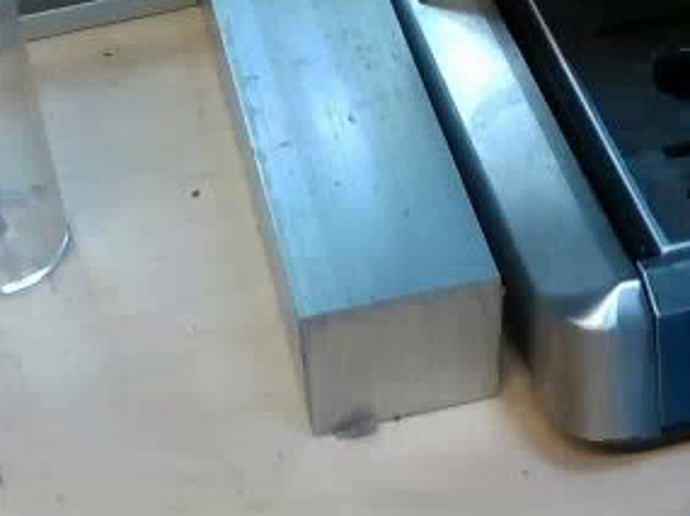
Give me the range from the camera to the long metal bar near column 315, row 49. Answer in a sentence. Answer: The long metal bar near column 315, row 49 sits 41.5 centimeters from the camera.
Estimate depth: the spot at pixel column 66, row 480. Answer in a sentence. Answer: The camera sees the spot at pixel column 66, row 480 at a depth of 38.9 centimeters.
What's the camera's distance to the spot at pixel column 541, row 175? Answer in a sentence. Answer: The distance from the camera to the spot at pixel column 541, row 175 comes out to 37.4 centimeters.
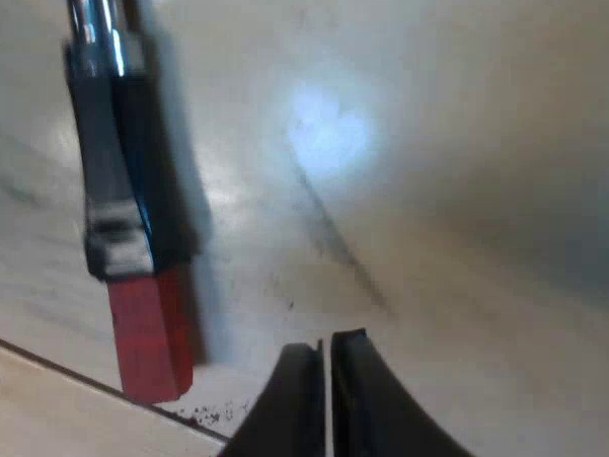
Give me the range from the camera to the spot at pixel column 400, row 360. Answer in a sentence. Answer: The spot at pixel column 400, row 360 sits 22.4 centimeters from the camera.
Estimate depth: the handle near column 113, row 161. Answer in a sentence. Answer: The camera sees the handle near column 113, row 161 at a depth of 20.8 centimeters.
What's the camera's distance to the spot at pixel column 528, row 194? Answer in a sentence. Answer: The distance from the camera to the spot at pixel column 528, row 194 comes out to 20.8 centimeters.
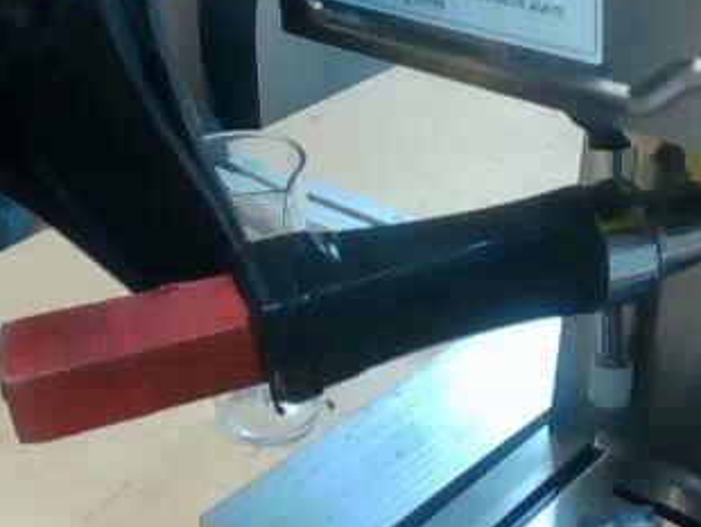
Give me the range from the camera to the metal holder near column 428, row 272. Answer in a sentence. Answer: The metal holder near column 428, row 272 sits 26.8 centimeters from the camera.
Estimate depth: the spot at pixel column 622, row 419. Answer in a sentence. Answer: The camera sees the spot at pixel column 622, row 419 at a depth of 42.7 centimeters.
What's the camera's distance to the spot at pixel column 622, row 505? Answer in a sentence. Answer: The distance from the camera to the spot at pixel column 622, row 505 comes out to 40.6 centimeters.
